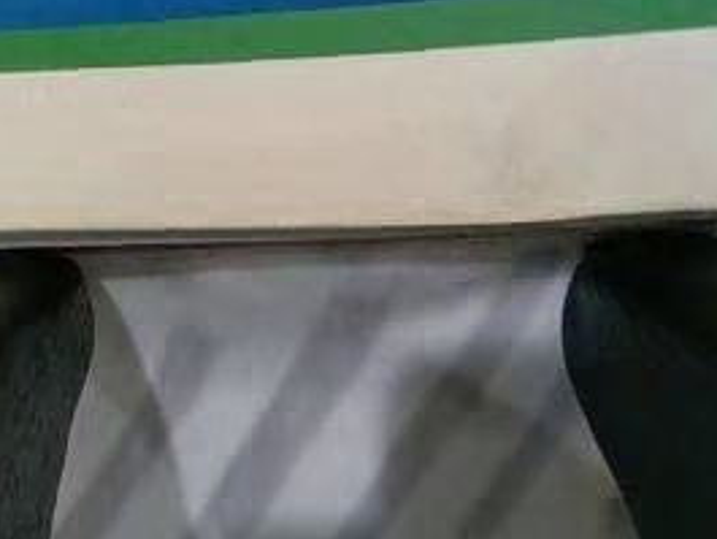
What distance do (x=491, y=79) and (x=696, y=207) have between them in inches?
0.74

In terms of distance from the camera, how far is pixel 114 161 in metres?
0.09

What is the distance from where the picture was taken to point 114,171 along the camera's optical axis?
93 millimetres

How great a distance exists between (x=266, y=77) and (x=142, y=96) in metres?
0.01

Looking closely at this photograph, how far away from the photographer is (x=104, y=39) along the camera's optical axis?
9.5cm

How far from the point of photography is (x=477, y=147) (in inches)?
3.51

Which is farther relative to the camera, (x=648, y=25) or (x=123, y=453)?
(x=123, y=453)

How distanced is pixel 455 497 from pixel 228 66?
47 mm

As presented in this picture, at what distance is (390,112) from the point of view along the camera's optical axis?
90 millimetres

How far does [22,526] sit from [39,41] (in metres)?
0.04

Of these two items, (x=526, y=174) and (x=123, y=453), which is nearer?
(x=526, y=174)

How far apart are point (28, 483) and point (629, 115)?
54 millimetres

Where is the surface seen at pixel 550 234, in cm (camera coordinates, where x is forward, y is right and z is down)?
(9.6, 1.6, -0.3)

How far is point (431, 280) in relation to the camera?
4.09 inches

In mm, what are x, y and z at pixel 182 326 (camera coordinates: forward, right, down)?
(107, -17, 6)

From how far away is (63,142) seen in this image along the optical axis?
0.306ft

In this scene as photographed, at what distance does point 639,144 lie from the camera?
0.286 feet

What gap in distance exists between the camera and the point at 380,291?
0.10 metres

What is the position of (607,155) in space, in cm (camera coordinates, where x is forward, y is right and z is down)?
(8.8, 1.9, -0.9)

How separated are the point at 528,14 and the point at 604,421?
3.5 cm

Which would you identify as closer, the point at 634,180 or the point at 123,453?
the point at 634,180
